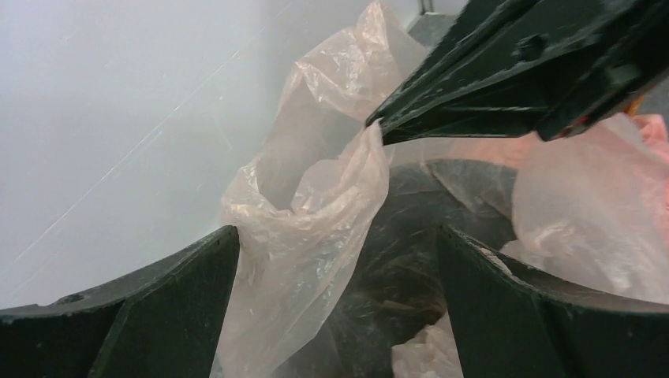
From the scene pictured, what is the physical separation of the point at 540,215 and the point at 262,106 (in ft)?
1.856

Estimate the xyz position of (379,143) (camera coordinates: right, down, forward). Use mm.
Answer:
(18, -21, 156)

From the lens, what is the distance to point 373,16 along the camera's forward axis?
0.572 ft

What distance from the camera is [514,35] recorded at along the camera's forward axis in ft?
0.386

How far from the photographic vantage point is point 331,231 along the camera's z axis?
5.43 inches

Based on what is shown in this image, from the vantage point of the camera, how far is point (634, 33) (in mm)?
109

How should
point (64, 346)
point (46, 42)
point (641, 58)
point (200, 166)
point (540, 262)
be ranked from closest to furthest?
point (64, 346) → point (641, 58) → point (540, 262) → point (46, 42) → point (200, 166)

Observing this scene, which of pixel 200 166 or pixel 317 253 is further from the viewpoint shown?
pixel 200 166

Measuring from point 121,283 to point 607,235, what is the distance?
225 mm

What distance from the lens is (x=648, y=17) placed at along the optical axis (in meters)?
0.103

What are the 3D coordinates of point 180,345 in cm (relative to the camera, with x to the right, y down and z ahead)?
(-4.4, 4.3, 9.3)

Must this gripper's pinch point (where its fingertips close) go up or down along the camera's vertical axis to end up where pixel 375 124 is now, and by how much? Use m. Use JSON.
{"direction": "up", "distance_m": 0.049}

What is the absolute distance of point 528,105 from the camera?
0.492 feet

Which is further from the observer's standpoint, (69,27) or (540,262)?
(69,27)

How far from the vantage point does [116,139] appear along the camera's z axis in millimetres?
506

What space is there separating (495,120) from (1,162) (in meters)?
0.563

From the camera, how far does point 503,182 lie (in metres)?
0.245

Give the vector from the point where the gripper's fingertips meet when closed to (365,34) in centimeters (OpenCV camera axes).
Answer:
(1.5, -9.8, 2.4)

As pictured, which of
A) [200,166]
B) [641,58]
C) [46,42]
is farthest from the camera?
[200,166]

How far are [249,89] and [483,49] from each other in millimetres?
572

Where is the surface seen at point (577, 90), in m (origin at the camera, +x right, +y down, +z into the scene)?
(0.095, -0.040, 0.136)

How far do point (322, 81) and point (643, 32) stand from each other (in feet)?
0.398

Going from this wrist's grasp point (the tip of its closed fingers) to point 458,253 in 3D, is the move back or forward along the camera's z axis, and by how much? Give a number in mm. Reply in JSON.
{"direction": "back", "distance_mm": 32}

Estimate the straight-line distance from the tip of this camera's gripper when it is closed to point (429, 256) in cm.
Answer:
18.2

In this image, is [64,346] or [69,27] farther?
[69,27]

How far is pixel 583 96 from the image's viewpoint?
0.135 m

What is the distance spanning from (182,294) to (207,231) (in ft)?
2.060
